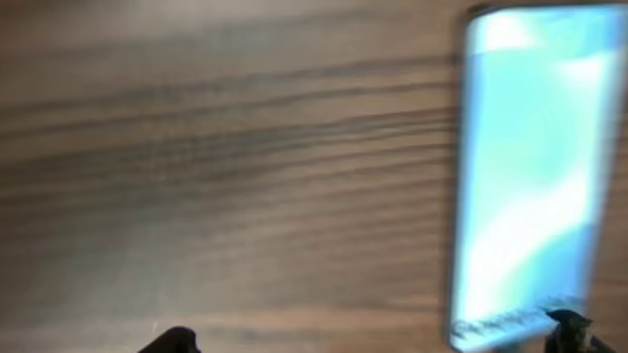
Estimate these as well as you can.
[request] Estimate depth: the spot at pixel (429, 96). (in cm)
[reply] ~21.2 centimetres.
[request] I want to know how far the spot at pixel (555, 131) is from the camera. (in cm)
[reply] ~22.7 centimetres.
[request] Tell me if the spot at pixel (26, 293) is nearer to the camera than 12 centimetres. (yes/no)
[reply] No.
